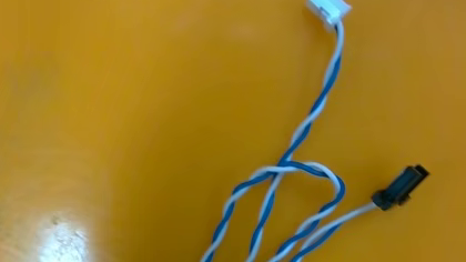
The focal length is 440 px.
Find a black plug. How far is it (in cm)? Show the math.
Pixel: (402, 184)
Endpoints: (378, 207), (425, 169)
Size in the image = sqrt((425 - 378)^2 + (207 - 169)^2) = 60 px
Physical size: about 1.4 cm
Depth = focal length * physical size / size in the image = 440 * 1.4 / 60 = 10.3 cm
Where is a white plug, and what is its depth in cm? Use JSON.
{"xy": [327, 4], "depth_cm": 9.1}
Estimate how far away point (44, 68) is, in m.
0.099
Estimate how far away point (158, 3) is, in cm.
9.5
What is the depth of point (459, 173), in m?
0.104
